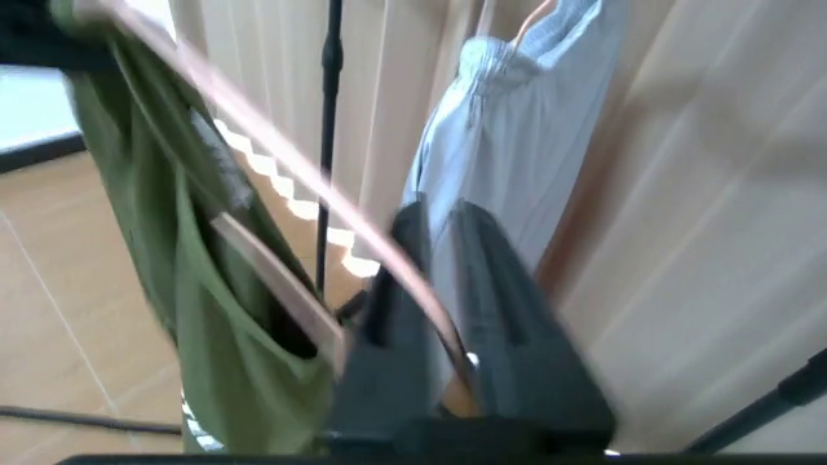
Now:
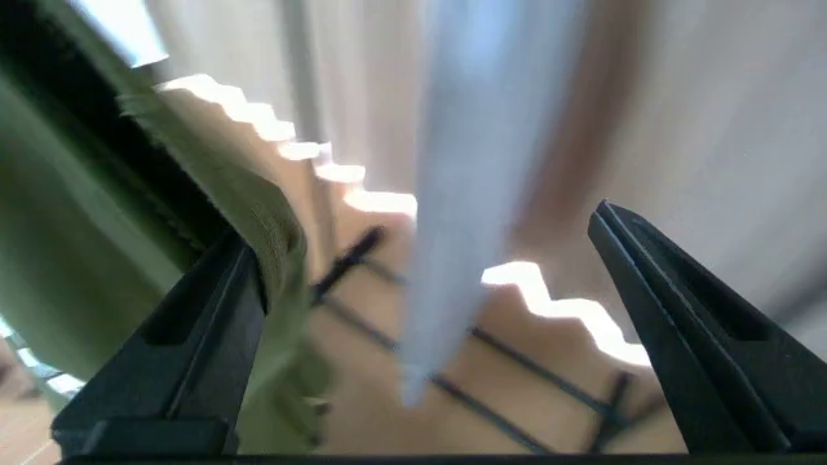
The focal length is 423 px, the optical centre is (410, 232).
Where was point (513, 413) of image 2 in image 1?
out of view
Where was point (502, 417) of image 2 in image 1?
out of view
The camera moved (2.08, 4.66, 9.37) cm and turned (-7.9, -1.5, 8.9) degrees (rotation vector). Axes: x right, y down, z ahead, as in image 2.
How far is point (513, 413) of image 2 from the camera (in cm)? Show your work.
In image 1: out of view, so can't triangulate
Depth by eye ≈ 92.8 cm
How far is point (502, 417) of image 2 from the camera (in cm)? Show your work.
In image 1: out of view, so can't triangulate
Depth by eye ≈ 92.4 cm
